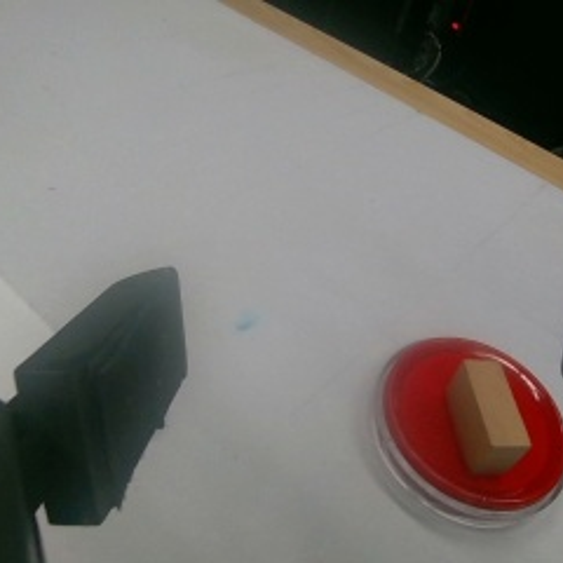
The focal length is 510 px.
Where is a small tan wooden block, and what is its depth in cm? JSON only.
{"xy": [489, 425], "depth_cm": 17.1}
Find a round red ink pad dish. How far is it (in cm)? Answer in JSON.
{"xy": [486, 500], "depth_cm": 17.7}
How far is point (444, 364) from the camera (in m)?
0.219
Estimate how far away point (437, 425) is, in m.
0.195
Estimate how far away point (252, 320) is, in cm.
23.2
